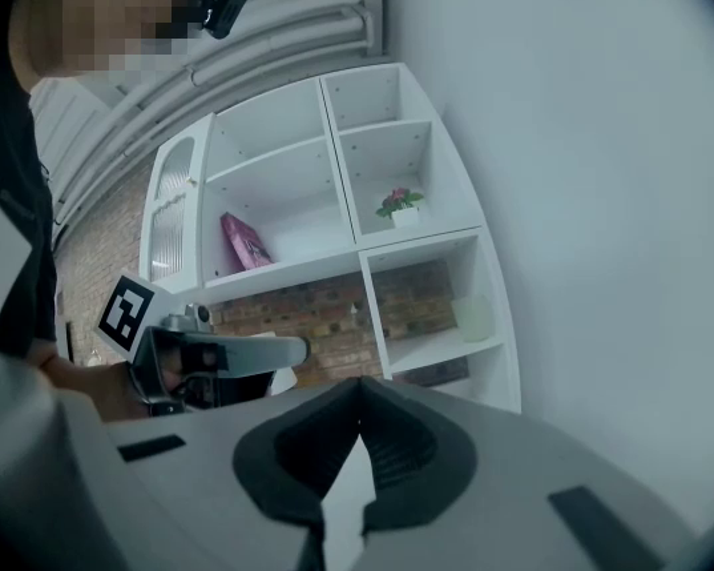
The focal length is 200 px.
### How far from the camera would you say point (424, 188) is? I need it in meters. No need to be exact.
~0.62 meters

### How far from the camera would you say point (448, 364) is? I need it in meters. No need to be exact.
~0.66 meters

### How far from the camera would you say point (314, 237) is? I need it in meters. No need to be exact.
~0.67 meters

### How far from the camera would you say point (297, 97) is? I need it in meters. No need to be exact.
~0.53 meters

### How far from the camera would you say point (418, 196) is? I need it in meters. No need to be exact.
~0.49 meters

